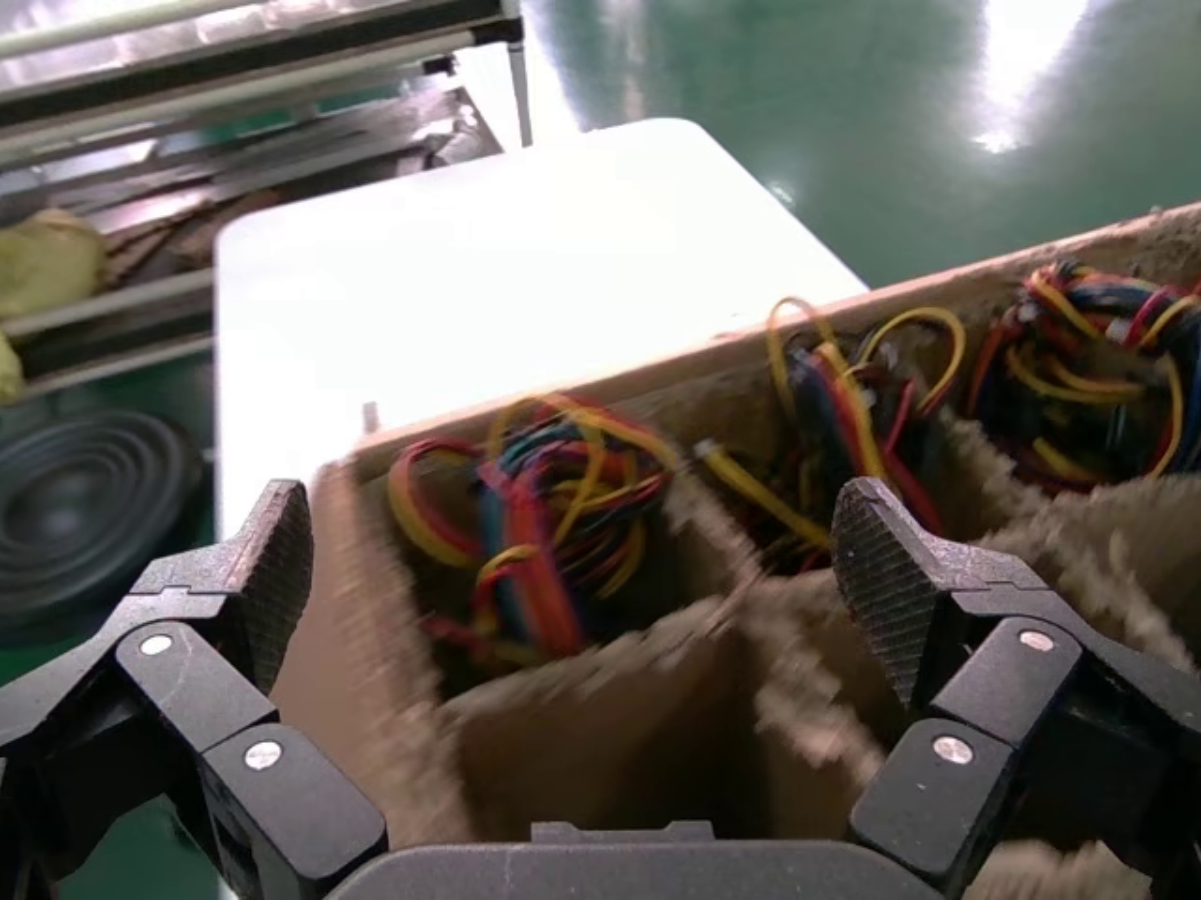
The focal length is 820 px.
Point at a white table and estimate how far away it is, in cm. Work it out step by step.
Position in the image: (468, 265)
Edge pixels: (214, 384), (756, 178)
Size in pixels = sqrt((756 - 214)**2 + (384 - 178)**2) = 580 px
True size ~ 58.1 cm
Distance from the camera = focal length * true size / size in pixels = 820 * 58.1 / 580 = 82.1 cm
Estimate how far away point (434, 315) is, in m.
0.768
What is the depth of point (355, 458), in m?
0.259
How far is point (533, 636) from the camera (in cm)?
23.3
